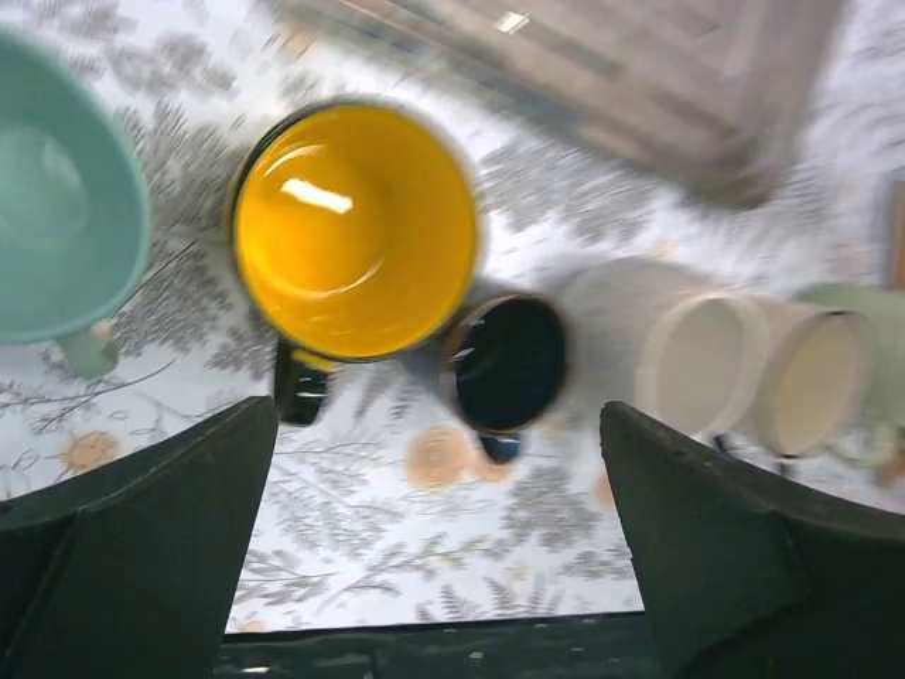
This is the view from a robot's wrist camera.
[request] Figure out the distance from the fingertips to the green mug at (881, 304).
[reply] Roughly 37.2 cm.
[request] How far is the black handle at (300, 382) displaced sideways from the gripper fingers?
[reply] 5.1 cm to the left, approximately.
[request] Along the approach direction, how far is the black handle at (300, 382) past the fingertips?
[reply] About 3.8 cm along the axis.
